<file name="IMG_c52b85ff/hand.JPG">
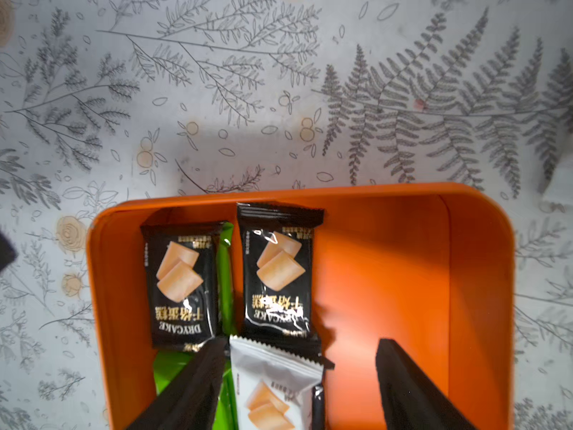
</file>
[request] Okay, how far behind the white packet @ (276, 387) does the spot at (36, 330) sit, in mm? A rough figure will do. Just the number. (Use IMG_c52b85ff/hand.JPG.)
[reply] 89
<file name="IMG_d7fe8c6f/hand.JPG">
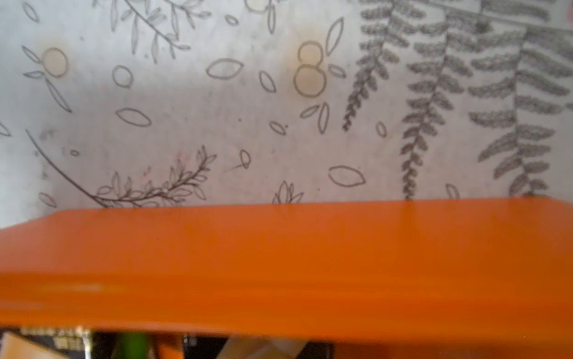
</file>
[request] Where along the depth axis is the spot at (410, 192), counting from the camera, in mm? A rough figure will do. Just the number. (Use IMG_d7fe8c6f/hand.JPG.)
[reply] 89
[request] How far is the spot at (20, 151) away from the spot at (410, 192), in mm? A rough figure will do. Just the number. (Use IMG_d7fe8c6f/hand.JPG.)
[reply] 125
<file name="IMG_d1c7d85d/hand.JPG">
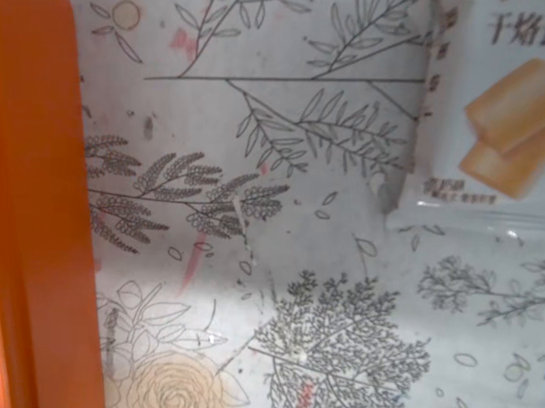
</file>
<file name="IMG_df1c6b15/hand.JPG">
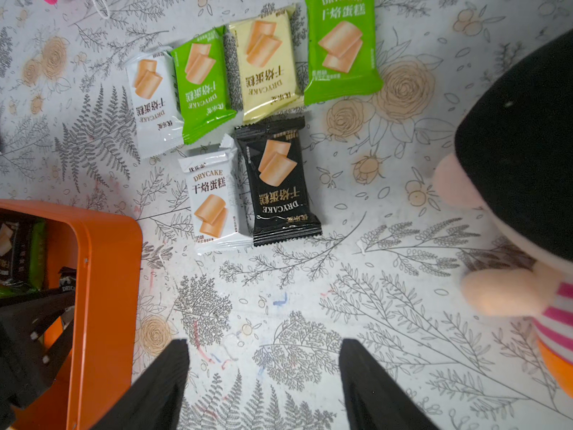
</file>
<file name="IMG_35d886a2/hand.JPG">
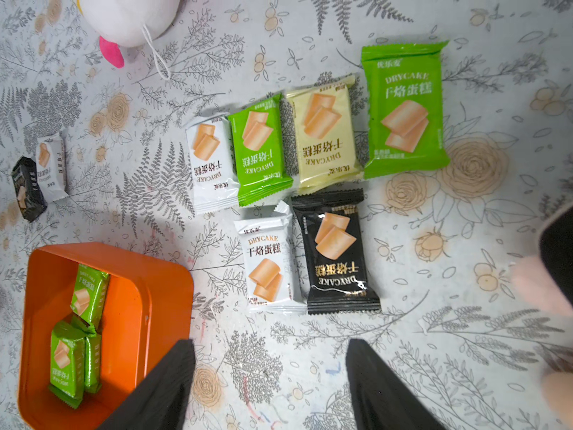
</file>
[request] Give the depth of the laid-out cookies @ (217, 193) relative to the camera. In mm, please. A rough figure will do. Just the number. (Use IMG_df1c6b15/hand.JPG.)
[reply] 192
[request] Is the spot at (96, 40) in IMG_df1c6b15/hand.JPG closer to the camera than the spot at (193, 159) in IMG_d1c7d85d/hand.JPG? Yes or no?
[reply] no
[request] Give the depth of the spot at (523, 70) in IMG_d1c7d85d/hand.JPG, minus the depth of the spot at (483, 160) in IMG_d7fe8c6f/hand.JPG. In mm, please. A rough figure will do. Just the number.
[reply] 38
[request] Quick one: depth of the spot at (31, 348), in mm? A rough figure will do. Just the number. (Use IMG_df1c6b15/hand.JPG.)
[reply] 161
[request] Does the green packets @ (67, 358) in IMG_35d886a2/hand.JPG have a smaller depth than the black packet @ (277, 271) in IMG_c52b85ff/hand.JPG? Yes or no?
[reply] no
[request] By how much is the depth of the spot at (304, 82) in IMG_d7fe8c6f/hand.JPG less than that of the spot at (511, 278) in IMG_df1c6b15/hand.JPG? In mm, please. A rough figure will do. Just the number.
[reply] 55
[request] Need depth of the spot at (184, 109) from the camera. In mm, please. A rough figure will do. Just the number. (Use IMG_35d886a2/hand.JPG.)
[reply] 251
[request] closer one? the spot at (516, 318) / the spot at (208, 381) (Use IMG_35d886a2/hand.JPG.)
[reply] spot at (516, 318)
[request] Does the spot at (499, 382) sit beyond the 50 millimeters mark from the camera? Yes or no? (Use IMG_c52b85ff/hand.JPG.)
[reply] yes
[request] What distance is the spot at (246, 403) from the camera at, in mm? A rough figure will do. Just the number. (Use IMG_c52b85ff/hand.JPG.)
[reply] 139
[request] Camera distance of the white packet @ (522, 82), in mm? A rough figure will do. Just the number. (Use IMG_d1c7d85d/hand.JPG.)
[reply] 124
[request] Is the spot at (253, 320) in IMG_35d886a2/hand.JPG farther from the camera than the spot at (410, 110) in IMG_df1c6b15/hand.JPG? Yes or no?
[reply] yes
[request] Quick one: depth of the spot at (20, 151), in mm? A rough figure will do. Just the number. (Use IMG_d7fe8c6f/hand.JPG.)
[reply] 103
